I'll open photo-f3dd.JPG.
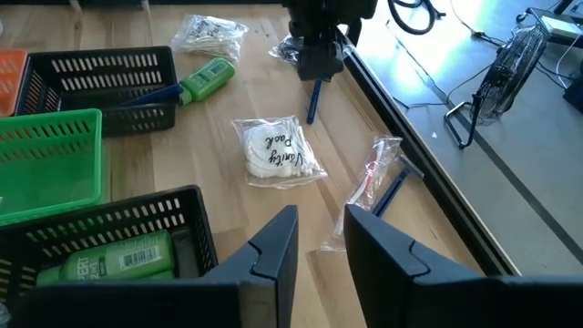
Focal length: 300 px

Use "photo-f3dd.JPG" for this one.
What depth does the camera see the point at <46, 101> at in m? 0.336 m
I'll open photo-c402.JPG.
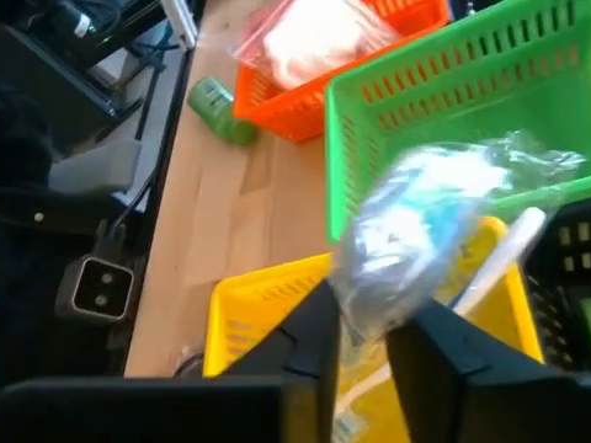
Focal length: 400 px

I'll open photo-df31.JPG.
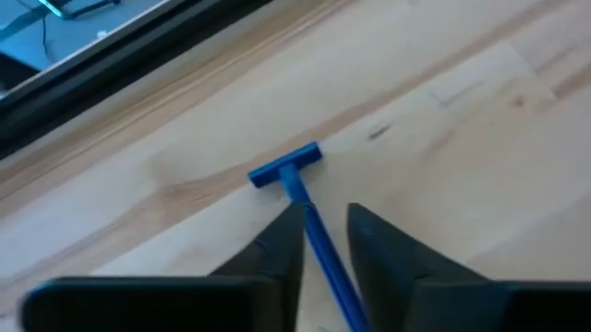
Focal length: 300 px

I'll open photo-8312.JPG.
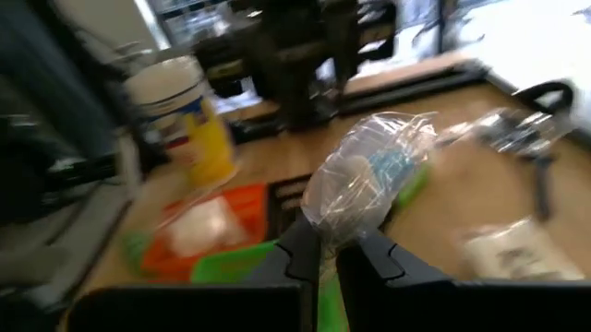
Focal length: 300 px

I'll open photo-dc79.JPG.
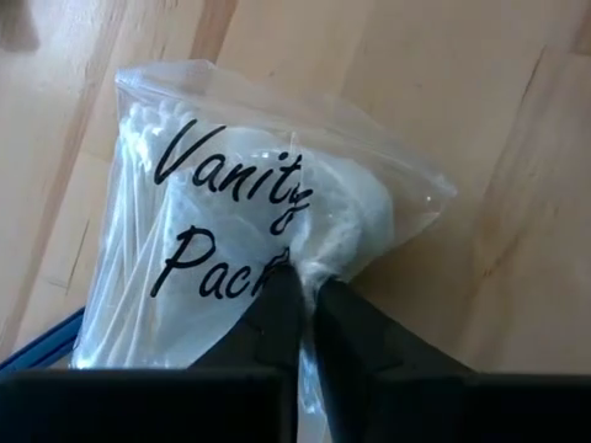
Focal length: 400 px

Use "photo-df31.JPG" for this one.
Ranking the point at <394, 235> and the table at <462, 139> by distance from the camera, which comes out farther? the table at <462, 139>
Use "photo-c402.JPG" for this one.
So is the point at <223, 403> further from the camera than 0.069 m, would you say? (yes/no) no
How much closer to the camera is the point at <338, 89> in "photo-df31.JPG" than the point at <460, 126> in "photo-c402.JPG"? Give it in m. 0.073 m
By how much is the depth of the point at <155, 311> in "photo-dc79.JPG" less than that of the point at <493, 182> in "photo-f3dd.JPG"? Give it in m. 1.474 m
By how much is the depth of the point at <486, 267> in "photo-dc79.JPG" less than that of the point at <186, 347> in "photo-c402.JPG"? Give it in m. 0.200 m
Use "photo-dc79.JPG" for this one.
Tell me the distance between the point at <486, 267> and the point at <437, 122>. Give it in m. 0.038 m
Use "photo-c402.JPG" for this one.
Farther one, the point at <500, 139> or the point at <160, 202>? the point at <160, 202>
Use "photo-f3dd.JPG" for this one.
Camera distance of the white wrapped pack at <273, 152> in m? 0.342 m
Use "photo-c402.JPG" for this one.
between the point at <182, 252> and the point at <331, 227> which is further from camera the point at <182, 252>
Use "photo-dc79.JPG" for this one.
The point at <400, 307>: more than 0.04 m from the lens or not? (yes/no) yes
